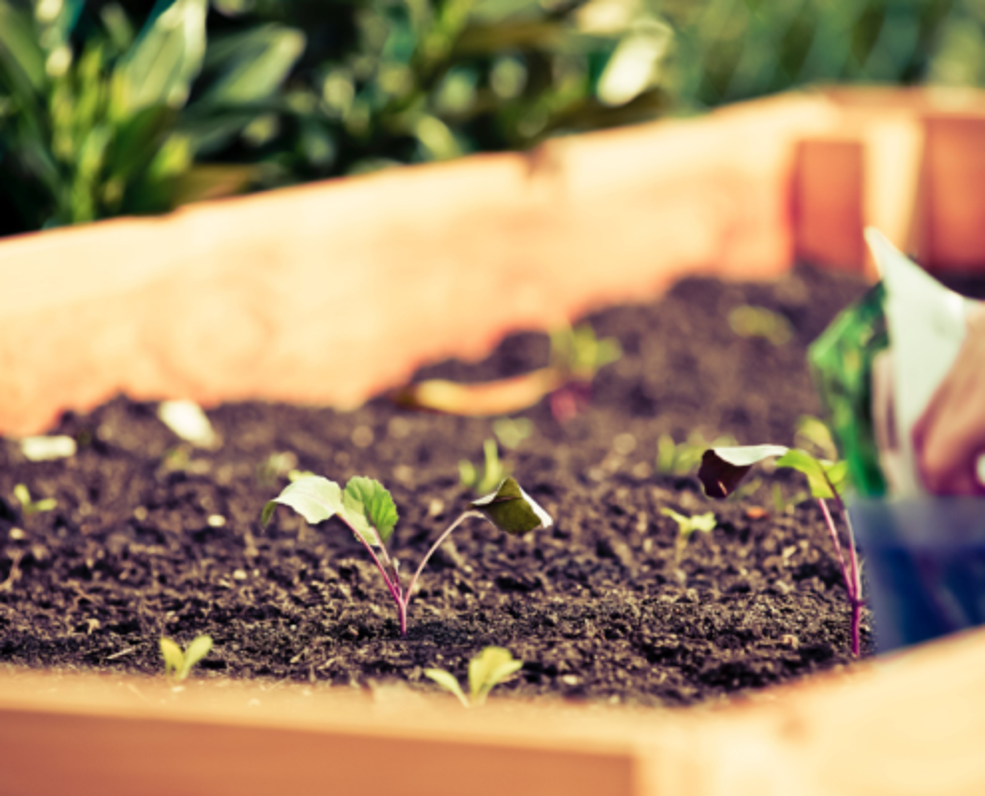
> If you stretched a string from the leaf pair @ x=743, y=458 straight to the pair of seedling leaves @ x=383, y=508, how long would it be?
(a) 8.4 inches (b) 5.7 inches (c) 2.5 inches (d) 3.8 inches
(b) 5.7 inches
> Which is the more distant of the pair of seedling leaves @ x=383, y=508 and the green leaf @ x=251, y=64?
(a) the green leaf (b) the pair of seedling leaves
(a) the green leaf
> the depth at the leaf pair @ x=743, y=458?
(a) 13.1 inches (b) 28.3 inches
(b) 28.3 inches
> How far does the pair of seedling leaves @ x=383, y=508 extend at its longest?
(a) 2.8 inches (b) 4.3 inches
(b) 4.3 inches
